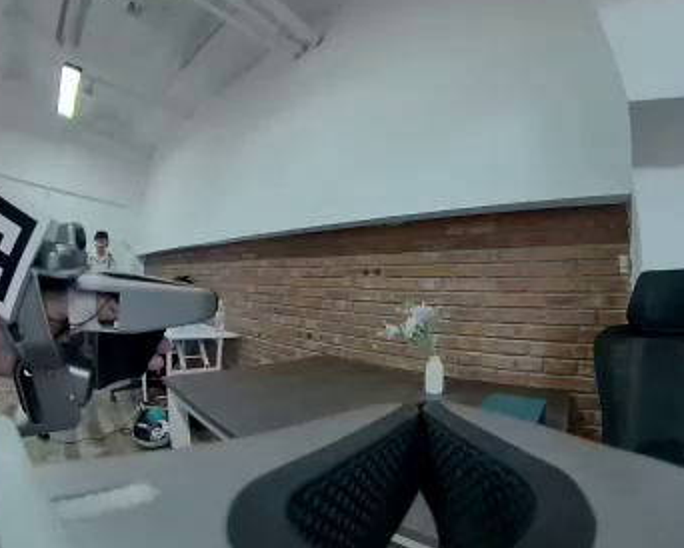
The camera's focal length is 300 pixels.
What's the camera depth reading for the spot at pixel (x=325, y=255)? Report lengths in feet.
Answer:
About 5.5 ft.
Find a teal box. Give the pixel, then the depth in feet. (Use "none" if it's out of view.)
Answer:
(x=513, y=407), 1.9 ft
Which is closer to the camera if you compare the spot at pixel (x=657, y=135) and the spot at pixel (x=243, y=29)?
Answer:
The spot at pixel (x=657, y=135).
